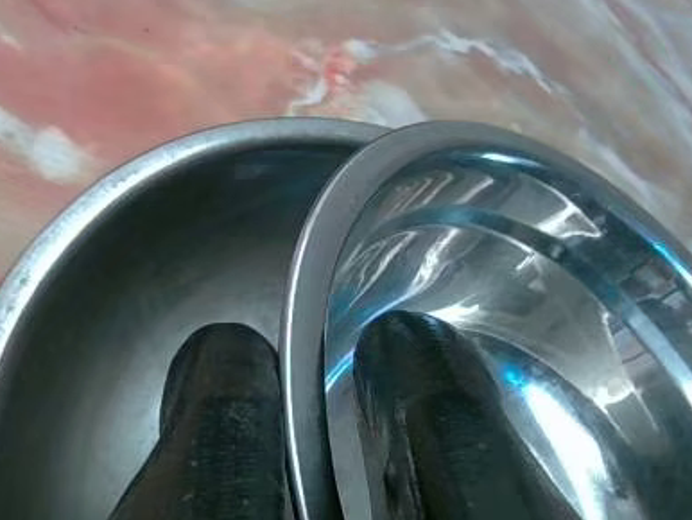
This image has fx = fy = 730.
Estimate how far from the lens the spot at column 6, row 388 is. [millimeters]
101 millimeters.
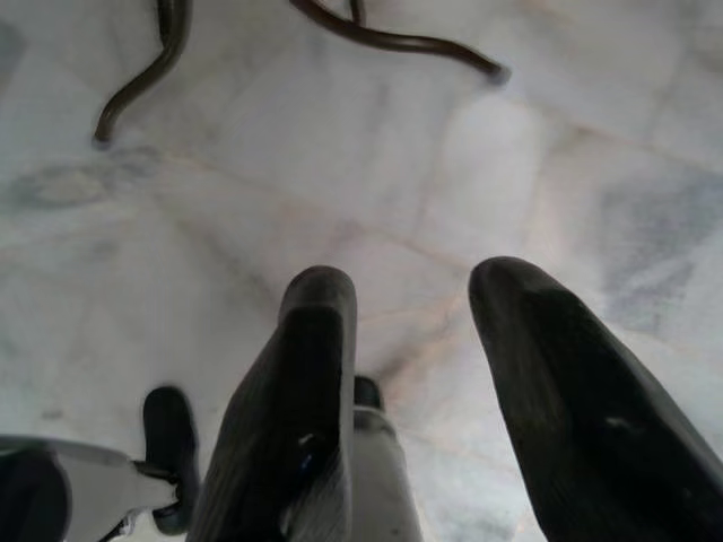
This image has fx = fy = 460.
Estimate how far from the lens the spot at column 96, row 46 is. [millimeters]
801 millimeters.
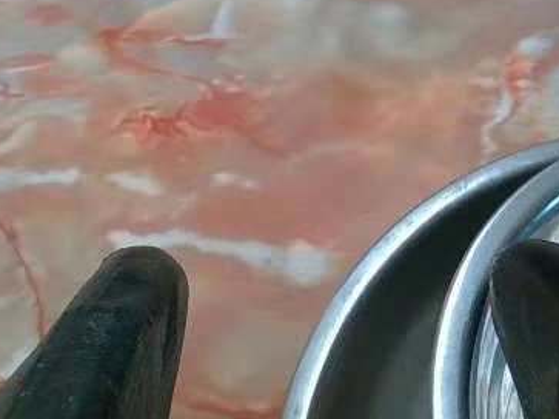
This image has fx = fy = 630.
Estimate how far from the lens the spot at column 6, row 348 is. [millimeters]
183 millimeters.
